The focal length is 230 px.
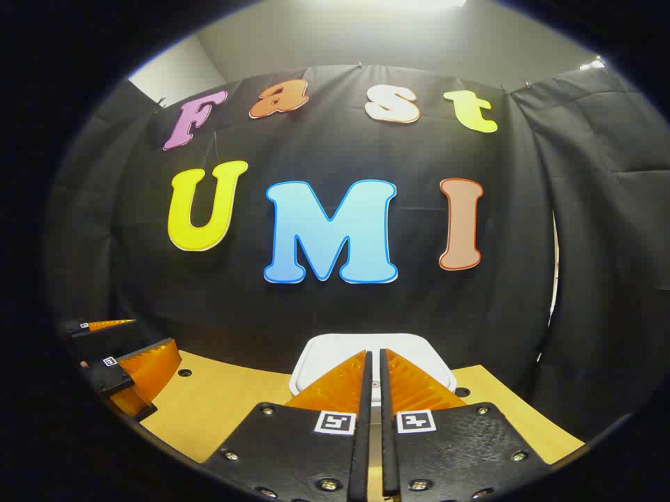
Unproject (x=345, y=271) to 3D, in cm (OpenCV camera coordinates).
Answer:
(2.5, 5.8, 55.4)

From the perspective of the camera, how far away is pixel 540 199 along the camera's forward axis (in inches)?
18.59

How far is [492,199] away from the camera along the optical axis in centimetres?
54.5

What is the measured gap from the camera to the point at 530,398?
14.60 inches

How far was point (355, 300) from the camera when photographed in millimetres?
562

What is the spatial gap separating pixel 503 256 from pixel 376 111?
675mm

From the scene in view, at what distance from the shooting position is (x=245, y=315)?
23.00 inches

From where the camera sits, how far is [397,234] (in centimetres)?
56.1

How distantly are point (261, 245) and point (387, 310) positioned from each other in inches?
15.37

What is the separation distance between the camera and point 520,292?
0.501m

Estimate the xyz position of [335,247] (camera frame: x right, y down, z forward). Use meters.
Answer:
(0.001, -0.009, 0.554)

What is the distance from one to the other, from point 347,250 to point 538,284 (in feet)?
2.008

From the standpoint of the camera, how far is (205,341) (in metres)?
0.595

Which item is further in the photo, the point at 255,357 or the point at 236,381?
the point at 255,357

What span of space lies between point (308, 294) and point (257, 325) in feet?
0.625

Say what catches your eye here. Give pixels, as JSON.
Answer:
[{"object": "bin lid", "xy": [321, 359]}]

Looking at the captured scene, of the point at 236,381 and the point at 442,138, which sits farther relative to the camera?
the point at 442,138
